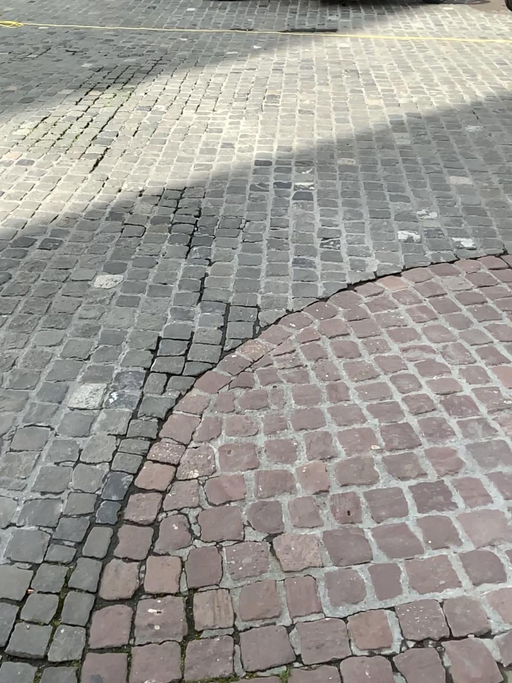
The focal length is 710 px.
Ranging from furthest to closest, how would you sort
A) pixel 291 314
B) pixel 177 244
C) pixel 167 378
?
pixel 177 244 → pixel 291 314 → pixel 167 378

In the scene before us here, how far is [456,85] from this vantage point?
4.92 meters

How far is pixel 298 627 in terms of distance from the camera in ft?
5.15

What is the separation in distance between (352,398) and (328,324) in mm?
416

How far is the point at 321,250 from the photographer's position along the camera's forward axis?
2.98 m

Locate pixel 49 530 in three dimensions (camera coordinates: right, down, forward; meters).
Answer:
(-0.51, 0.47, 1.78)

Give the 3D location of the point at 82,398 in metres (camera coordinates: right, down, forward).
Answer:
(-0.53, 0.18, 2.20)

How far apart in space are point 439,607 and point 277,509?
441 millimetres

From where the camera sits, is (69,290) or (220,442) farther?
(69,290)

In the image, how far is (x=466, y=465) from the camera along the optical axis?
1.94 m

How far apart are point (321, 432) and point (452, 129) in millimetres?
2777

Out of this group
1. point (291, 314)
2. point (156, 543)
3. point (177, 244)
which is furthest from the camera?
point (177, 244)

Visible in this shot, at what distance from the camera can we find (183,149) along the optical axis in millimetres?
3882

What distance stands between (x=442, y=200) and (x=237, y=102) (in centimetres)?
177

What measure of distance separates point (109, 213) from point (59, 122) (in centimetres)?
136

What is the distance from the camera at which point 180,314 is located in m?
2.58

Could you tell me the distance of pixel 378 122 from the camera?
4.26 meters

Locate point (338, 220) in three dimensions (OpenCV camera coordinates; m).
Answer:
(0.37, -0.55, 3.21)

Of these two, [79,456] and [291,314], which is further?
[291,314]

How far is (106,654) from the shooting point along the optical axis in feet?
5.02

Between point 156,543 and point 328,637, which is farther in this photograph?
point 156,543

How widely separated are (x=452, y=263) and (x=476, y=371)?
0.76 m

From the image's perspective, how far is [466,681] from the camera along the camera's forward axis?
1.47 meters
